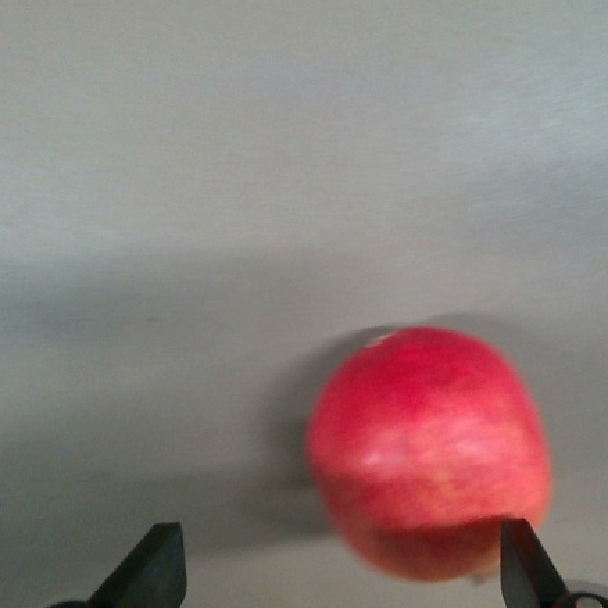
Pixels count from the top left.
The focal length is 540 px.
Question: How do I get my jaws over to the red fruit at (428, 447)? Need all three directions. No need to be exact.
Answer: right 3 cm, up 3 cm, back 0 cm

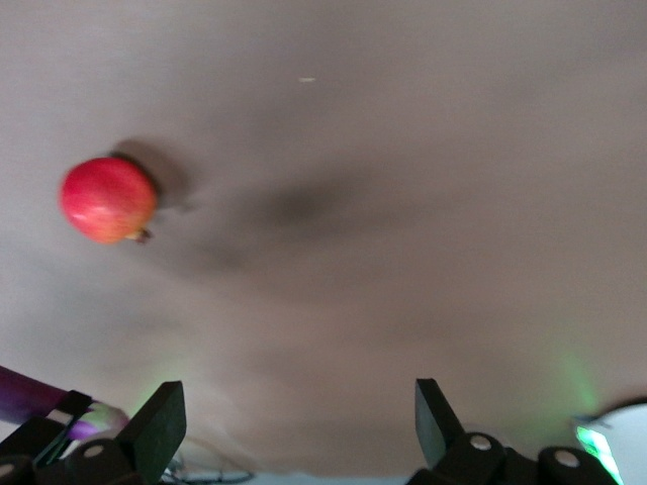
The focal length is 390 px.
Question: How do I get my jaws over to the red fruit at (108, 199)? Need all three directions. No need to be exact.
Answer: left 17 cm, up 8 cm, forward 18 cm

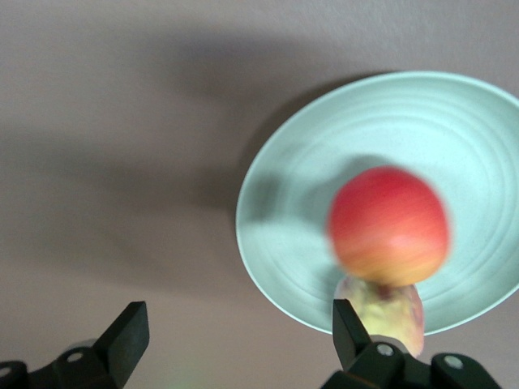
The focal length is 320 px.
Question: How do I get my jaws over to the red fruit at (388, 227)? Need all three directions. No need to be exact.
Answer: right 8 cm, up 4 cm, forward 2 cm

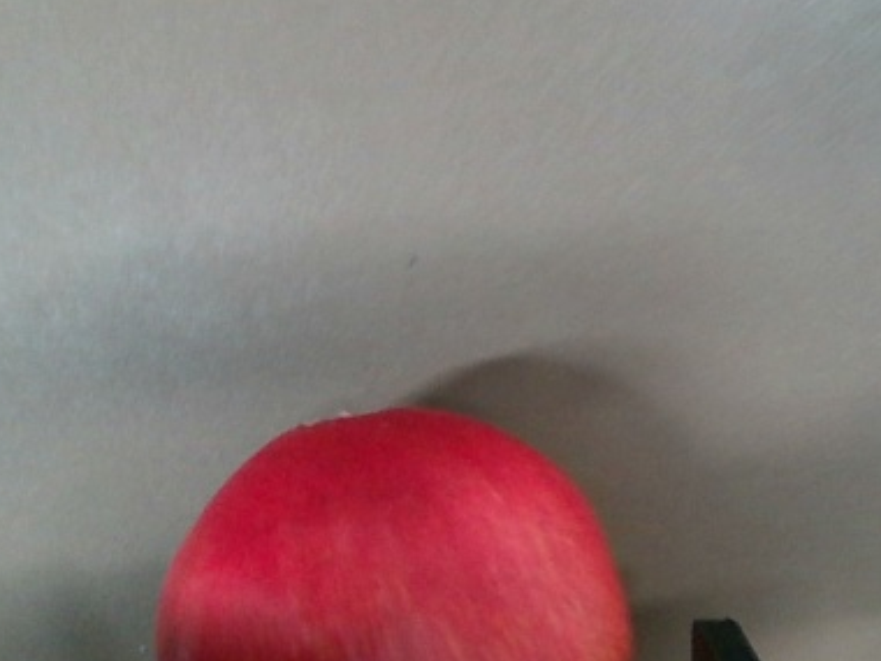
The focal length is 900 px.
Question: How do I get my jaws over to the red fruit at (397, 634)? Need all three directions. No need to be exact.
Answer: left 0 cm, up 2 cm, back 4 cm

